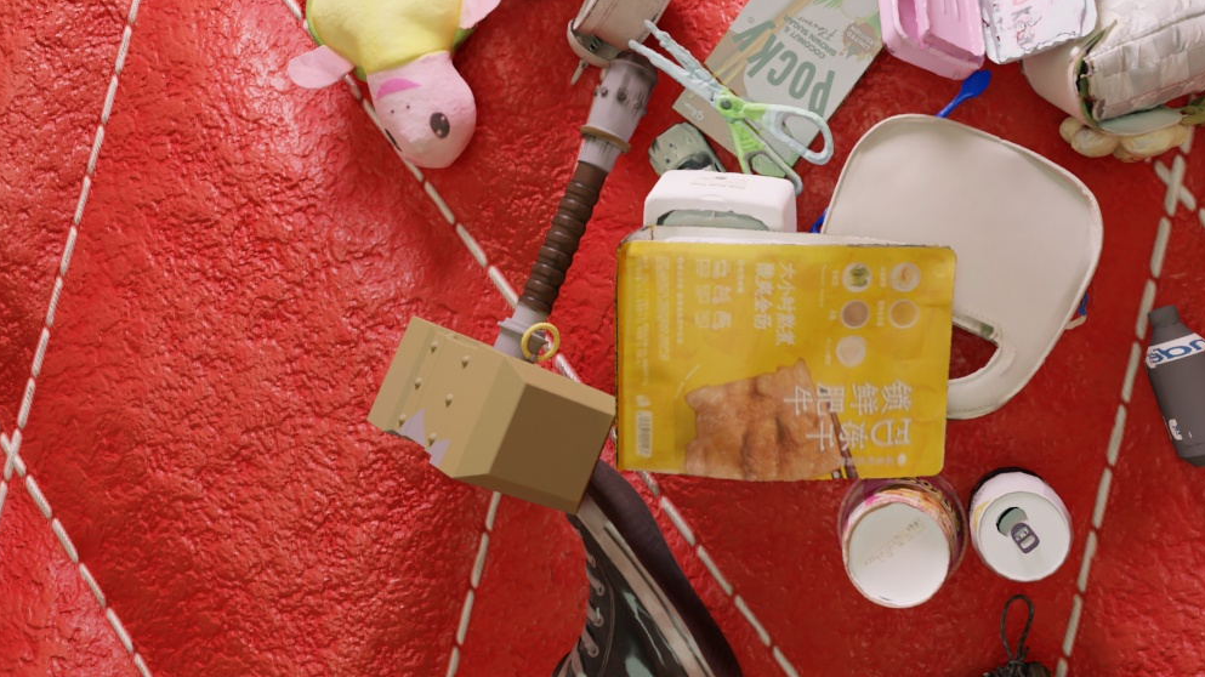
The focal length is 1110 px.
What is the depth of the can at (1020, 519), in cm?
75.1
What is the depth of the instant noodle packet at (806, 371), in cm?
76.0
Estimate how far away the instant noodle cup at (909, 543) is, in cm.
77.5
